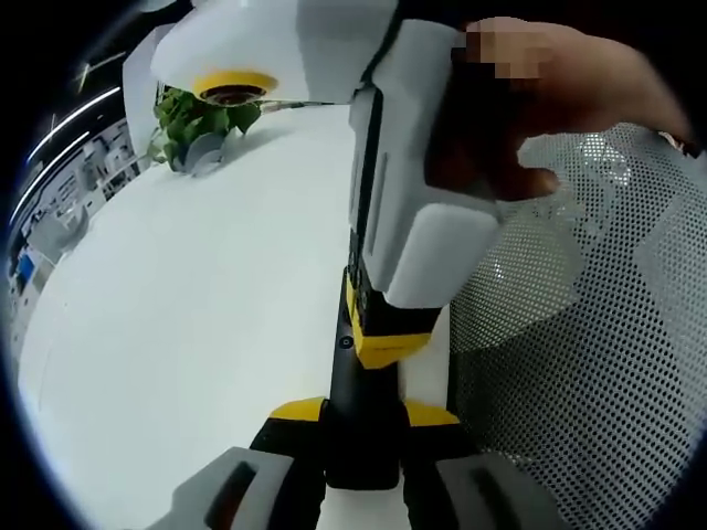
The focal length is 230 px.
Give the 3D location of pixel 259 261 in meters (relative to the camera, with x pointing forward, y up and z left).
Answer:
(0.194, 0.017, 0.094)

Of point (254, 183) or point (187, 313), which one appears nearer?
point (187, 313)

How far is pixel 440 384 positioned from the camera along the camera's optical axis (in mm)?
133

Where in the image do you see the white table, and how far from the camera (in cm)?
(200, 309), 15.9 cm

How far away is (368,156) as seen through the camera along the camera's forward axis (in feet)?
0.247

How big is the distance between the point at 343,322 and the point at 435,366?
6.7cm

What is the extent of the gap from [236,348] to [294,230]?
127 millimetres

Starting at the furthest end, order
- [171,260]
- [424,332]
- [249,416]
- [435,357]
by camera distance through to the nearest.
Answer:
1. [171,260]
2. [435,357]
3. [249,416]
4. [424,332]

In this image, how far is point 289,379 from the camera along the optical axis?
5.23 inches

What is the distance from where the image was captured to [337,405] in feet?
0.322

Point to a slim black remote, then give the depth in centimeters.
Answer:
[360,425], 9.0 centimeters

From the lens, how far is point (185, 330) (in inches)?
5.76

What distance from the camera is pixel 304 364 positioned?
140mm

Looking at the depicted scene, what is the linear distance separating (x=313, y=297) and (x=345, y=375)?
0.256 feet

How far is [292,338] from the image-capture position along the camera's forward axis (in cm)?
15.1

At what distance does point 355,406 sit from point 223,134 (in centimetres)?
64.9

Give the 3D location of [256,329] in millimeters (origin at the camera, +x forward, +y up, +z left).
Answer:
(153, -36, 78)

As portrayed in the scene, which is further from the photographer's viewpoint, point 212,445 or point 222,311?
point 222,311

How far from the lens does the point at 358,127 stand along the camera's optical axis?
0.263 ft

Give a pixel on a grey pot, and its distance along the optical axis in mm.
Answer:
(206, 154), 372 mm
